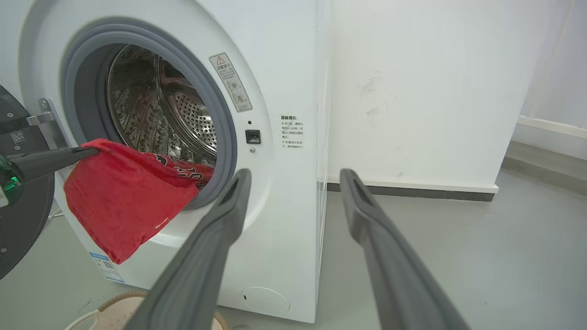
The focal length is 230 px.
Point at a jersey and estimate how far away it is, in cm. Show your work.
Location: (124, 201)
Edges: (93, 140), (169, 221)
Span in pixels = √((169 − 93)² + (221 − 140)²) = 111 px
True span ≈ 15.0 cm
Distance = focal length × true span ÷ span in pixels = 230 × 15.0 ÷ 111 = 31.1 cm
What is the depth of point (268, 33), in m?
0.258
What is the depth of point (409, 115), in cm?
82.5
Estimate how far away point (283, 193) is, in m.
0.355
